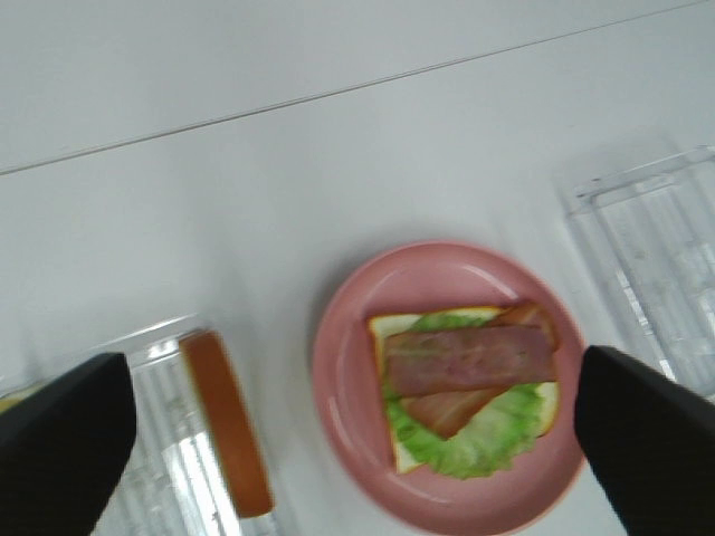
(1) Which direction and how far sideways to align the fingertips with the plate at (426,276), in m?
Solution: 0.06 m to the right
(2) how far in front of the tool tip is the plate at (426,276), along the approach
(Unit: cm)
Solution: about 29 cm
